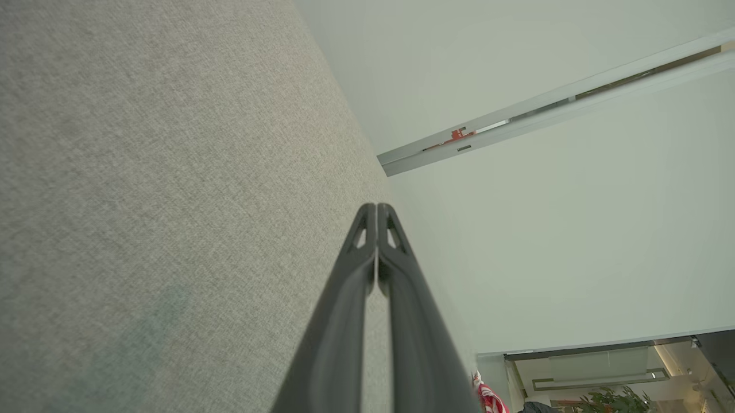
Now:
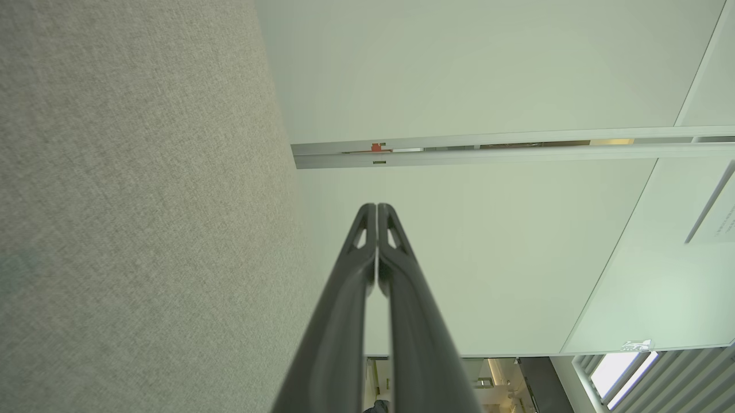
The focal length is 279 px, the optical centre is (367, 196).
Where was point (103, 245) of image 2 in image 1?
[258, 255]
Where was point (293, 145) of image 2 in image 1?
[379, 156]
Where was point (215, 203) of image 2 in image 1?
[327, 213]
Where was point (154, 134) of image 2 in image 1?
[272, 164]
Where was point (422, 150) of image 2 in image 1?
[508, 122]
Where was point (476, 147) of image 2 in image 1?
[571, 99]
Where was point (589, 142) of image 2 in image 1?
[719, 48]
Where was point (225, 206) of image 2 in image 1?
[335, 214]
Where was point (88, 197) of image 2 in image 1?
[241, 219]
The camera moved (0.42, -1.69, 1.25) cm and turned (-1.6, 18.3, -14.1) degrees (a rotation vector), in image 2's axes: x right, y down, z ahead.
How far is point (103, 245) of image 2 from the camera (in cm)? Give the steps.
Same point in image 1: (258, 255)
Lens distortion: too large to triangulate
Estimated depth ≈ 13.7 cm
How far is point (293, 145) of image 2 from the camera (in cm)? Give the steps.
Same point in image 1: (379, 156)
Lens distortion: small
Without the rotation = (379, 156) rotated by (1.6, -18.3, 14.1) degrees = (300, 140)
Shift in x = 300 - 293 = 7 px, too small to triangulate
Estimated depth ≈ 74.1 cm
